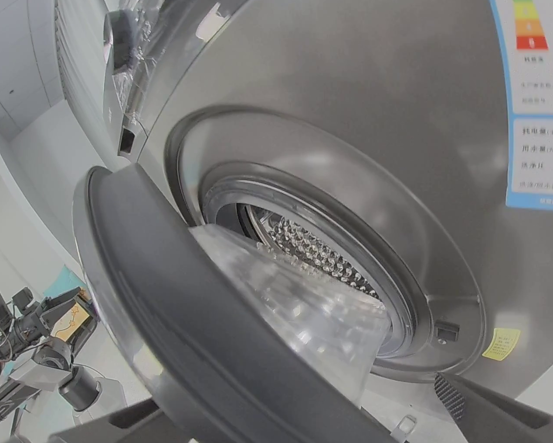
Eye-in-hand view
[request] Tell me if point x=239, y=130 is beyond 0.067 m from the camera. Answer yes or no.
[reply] yes
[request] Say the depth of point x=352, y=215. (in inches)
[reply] about 5.5 in
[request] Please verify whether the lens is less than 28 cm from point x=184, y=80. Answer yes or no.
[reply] yes
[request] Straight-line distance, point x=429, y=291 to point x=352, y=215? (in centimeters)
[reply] about 7.7 cm
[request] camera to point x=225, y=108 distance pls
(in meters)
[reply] about 0.141 m
